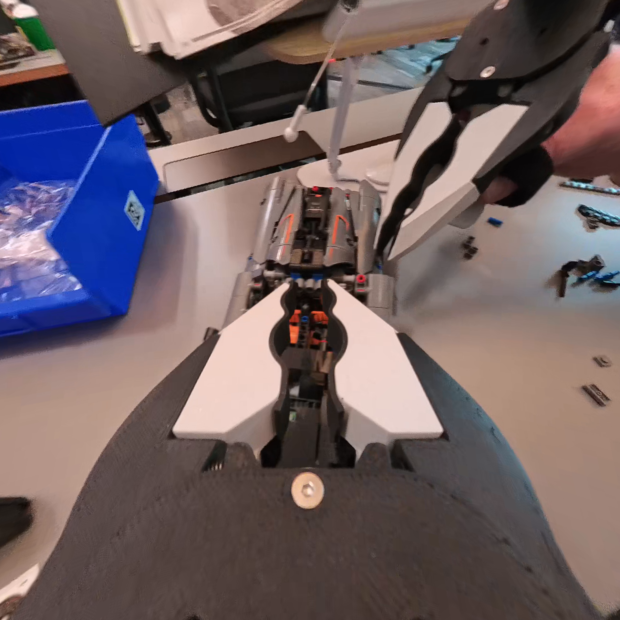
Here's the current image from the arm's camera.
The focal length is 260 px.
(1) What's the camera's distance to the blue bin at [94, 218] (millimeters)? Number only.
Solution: 231
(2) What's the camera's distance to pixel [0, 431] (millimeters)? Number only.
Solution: 208
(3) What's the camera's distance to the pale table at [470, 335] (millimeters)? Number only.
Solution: 230
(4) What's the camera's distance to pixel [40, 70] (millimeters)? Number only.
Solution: 1033
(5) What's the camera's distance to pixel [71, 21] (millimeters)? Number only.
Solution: 179
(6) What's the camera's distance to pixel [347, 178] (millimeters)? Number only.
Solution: 365
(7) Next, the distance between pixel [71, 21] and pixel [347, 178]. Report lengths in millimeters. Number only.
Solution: 286
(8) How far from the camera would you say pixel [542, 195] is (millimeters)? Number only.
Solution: 330
